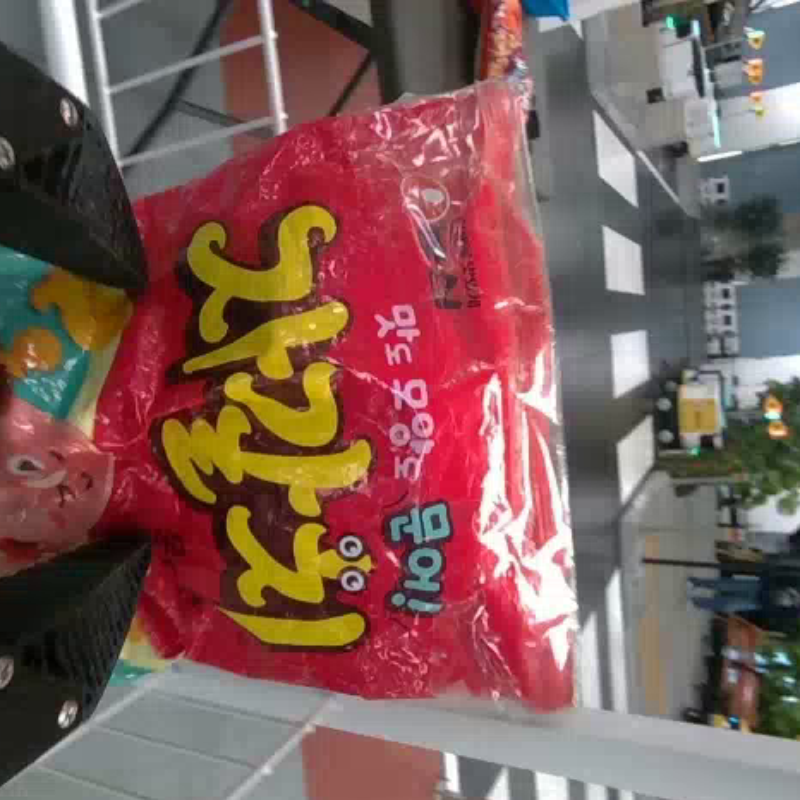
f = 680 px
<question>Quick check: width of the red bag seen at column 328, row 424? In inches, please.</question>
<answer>4.5 inches.</answer>
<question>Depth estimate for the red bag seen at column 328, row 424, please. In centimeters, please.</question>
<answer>15.6 centimeters.</answer>
